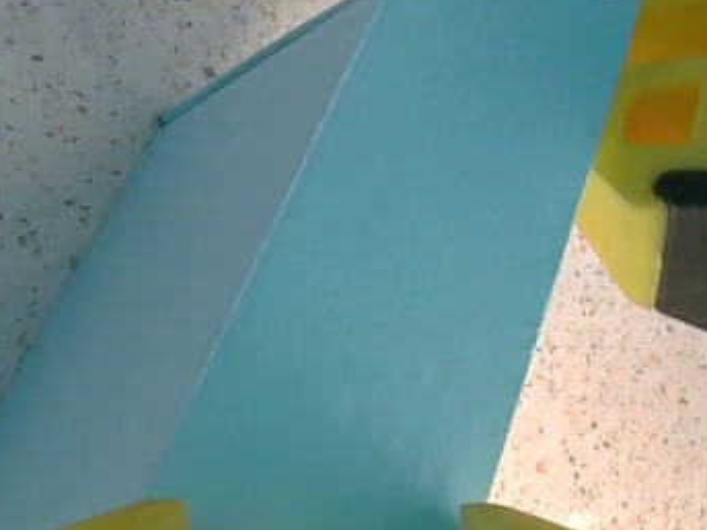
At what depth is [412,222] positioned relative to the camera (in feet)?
0.371

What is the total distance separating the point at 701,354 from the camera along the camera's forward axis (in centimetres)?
35.8

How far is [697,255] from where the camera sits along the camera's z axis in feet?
0.373

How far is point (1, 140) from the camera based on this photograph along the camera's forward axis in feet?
0.623

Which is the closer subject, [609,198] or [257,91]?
[609,198]

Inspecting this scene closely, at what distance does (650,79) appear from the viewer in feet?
0.391

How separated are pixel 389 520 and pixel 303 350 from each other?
2.4 cm

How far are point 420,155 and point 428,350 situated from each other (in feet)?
0.096

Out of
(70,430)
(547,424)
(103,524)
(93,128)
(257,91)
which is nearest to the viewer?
(103,524)

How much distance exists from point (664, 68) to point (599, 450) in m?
0.221

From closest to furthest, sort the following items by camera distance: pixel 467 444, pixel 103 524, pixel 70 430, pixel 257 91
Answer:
pixel 103 524, pixel 467 444, pixel 70 430, pixel 257 91

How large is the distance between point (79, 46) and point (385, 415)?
147 mm

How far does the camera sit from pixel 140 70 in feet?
0.701

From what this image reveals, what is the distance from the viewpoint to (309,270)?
0.360 feet

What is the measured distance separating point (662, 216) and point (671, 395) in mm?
256

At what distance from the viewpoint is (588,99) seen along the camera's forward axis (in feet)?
0.395

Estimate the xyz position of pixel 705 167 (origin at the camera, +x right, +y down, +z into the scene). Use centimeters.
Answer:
(4.6, -1.3, 10.7)

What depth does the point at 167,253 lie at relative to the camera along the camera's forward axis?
0.483ft

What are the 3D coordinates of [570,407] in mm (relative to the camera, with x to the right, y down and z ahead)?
(80, 53, 303)

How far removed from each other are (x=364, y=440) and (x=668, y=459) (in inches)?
10.71

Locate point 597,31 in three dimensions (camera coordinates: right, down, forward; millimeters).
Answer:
(37, -36, 125)

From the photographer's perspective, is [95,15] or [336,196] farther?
[95,15]

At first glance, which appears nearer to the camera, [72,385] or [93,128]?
[72,385]
